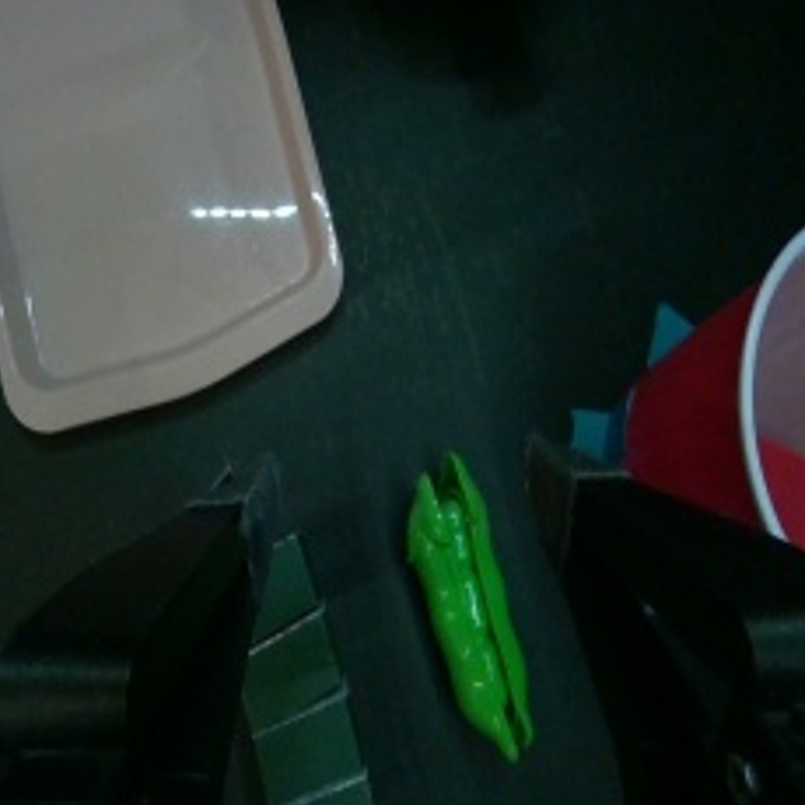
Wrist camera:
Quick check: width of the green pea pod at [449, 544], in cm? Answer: About 3.1 cm
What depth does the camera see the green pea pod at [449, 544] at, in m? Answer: About 0.226 m
